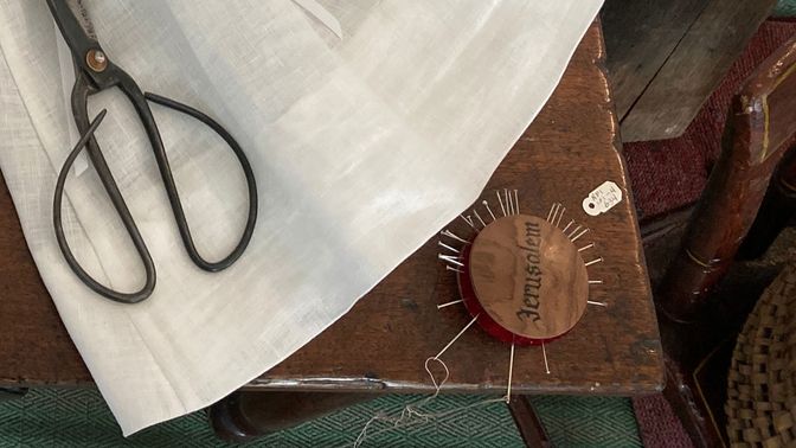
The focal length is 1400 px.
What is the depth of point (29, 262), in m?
0.60
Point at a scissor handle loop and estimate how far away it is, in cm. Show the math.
Location: (121, 213)
Edge pixels: (78, 126), (126, 301)
Apparent size = √((126 - 78)² + (301 - 126)²) = 181 px
True size ≈ 7.7 cm
Distance = focal length × true size / apparent size = 1400 × 7.7 / 181 = 59.6 cm
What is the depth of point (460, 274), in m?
0.62
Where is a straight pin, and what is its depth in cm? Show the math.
Location: (509, 373)
Edge pixels: (507, 402), (512, 340)
Apparent size = √((512 - 507)² + (402 - 340)²) = 62 px
True size ≈ 2.7 cm
Distance = focal length × true size / apparent size = 1400 × 2.7 / 62 = 61.0 cm
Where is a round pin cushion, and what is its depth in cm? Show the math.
Location: (524, 280)
Edge pixels: (479, 234), (570, 328)
Apparent size = √((570 - 479)² + (328 - 234)²) = 131 px
True size ≈ 5.7 cm
Distance = focal length × true size / apparent size = 1400 × 5.7 / 131 = 60.9 cm
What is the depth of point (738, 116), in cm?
65.3
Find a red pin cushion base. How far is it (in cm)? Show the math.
Location: (482, 312)
Edge pixels: (457, 273), (524, 345)
Apparent size = √((524 - 457)² + (345 - 273)²) = 98 px
True size ≈ 4.2 cm
Distance = focal length × true size / apparent size = 1400 × 4.2 / 98 = 60.0 cm
